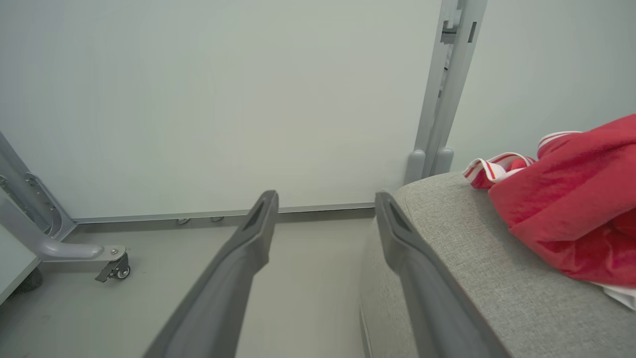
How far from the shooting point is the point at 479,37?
0.452 m

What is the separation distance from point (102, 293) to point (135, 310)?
0.120 m

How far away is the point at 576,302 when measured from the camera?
163 millimetres

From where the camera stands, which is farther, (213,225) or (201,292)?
(213,225)

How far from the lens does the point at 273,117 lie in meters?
0.528

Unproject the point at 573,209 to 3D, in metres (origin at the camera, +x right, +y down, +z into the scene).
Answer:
(0.167, 0.020, 0.151)

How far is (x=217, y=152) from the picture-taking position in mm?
570

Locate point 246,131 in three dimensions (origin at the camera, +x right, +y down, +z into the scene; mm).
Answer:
(-156, -106, 544)

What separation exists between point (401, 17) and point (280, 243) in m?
0.585

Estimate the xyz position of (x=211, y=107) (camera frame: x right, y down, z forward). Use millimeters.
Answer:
(-220, -150, 509)

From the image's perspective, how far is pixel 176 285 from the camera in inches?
22.93

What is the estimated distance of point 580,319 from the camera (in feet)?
0.507

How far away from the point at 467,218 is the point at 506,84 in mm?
427

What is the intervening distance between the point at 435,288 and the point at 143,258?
31.33 inches

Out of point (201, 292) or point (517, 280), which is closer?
point (201, 292)

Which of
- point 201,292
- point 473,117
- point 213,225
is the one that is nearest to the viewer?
point 201,292

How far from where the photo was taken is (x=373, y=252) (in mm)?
325

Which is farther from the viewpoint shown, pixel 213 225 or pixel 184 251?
pixel 213 225

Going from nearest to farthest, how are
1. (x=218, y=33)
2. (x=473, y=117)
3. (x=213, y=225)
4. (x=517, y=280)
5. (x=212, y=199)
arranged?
(x=517, y=280), (x=218, y=33), (x=473, y=117), (x=212, y=199), (x=213, y=225)

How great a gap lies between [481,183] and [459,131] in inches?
13.89

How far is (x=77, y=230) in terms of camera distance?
2.442 ft

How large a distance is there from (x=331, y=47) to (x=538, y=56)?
42.0 centimetres

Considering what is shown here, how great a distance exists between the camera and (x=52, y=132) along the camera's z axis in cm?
52.1
